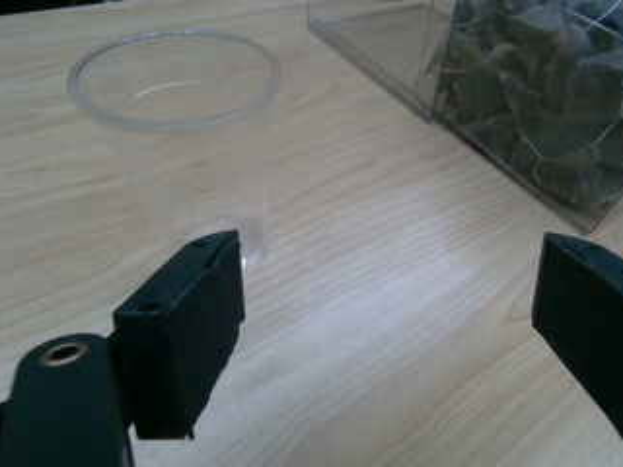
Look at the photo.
Prompt: How far is point [267, 279] from me, looking through this camera, in millimeters? Number only.
Response: 209

Prompt: Is point [581, 351] at a shallower depth than point [590, 109]?
Response: yes

Prompt: is point [279, 220] closer than 400 mm to the camera
Response: yes

Prompt: Give me the depth of point [228, 411]. Answer in millimeters. Number only.
Response: 166

